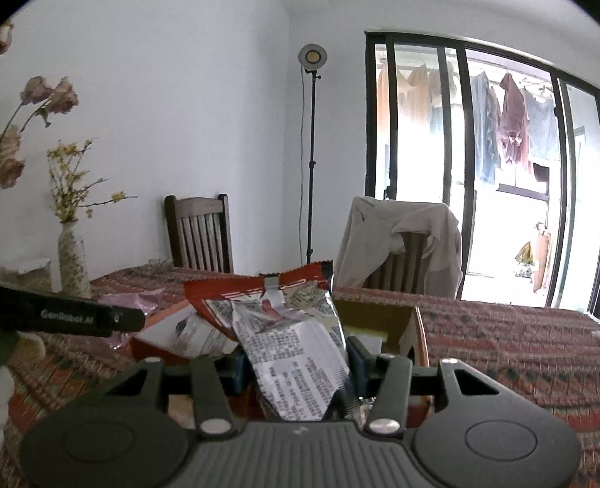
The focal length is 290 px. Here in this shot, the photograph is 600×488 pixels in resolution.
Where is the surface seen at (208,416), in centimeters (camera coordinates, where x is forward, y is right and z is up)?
(5.5, -2.1, -3.9)

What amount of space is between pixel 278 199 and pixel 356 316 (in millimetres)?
1646

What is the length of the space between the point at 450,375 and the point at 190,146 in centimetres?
119.2

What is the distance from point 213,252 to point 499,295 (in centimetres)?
317.2

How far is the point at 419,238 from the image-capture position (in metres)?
1.132

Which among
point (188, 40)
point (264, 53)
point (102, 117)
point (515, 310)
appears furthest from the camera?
point (264, 53)

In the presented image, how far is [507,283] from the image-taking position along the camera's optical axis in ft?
9.804

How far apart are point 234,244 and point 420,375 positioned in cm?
144.4

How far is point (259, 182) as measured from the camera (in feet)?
5.553

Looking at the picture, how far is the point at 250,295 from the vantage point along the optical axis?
14.5 cm

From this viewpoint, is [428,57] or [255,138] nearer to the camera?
[255,138]

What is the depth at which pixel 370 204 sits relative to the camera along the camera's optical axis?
1.206m

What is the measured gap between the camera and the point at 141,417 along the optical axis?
0.049 m

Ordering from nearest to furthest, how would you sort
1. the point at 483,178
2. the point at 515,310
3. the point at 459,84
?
the point at 515,310 → the point at 459,84 → the point at 483,178

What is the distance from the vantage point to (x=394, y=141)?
187.0cm

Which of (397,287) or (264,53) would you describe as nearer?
(397,287)

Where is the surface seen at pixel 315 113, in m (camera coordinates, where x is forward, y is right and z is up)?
(1.898, 0.105, 0.932)

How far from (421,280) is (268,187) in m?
1.129

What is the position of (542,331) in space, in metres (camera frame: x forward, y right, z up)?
(0.421, 0.512, -0.165)

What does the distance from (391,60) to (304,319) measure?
2.293m

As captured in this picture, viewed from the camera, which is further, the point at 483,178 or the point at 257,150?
the point at 483,178

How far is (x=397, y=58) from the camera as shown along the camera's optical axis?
191.7 centimetres

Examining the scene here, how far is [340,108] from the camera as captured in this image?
1880 millimetres
